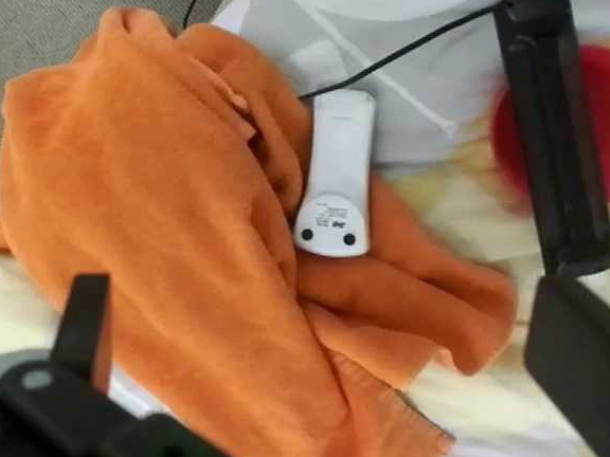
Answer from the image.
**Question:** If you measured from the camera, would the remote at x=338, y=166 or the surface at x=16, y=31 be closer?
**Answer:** the remote at x=338, y=166

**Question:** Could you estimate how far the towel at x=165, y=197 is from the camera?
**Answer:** 58.7 cm

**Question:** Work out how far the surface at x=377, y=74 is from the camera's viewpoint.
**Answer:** 62.3 cm

